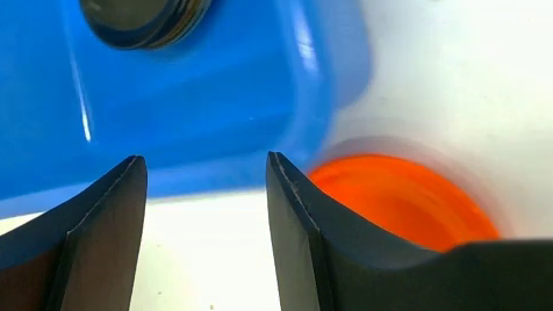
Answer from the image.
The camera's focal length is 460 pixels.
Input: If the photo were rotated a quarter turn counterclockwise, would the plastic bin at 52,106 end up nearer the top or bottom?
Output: bottom
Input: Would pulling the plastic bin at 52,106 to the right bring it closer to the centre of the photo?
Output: yes
